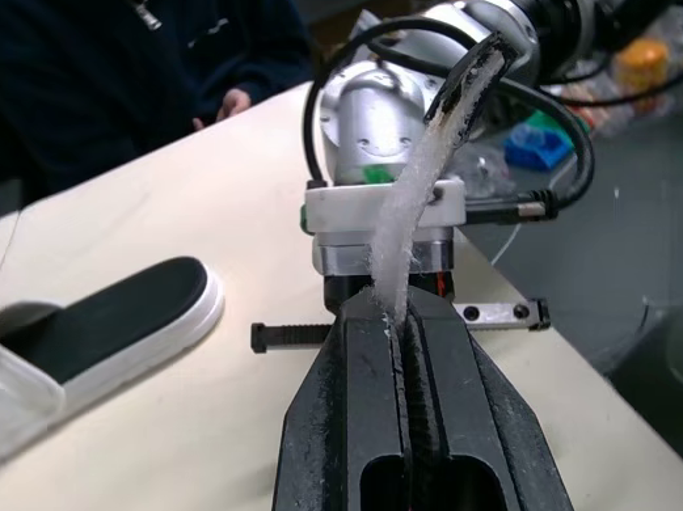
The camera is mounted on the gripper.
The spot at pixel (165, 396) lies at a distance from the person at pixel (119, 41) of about 690 mm.
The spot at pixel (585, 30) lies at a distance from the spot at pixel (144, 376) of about 333 mm.
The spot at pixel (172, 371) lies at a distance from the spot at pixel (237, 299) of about 69 mm.
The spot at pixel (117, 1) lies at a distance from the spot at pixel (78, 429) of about 711 mm.
